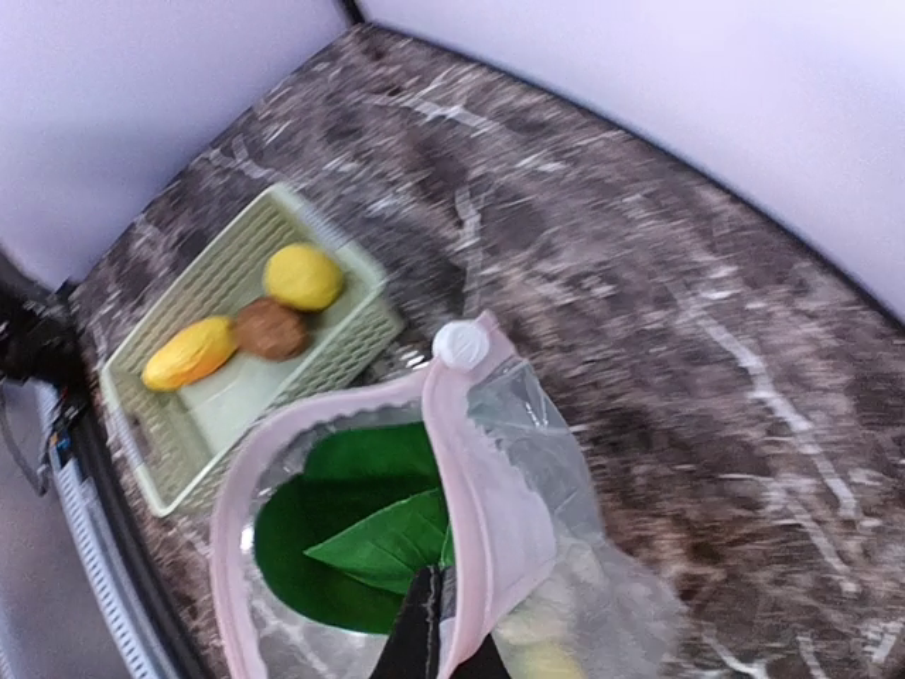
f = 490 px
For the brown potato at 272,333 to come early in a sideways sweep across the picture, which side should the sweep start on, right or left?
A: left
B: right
A
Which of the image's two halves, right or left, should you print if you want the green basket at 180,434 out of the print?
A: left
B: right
B
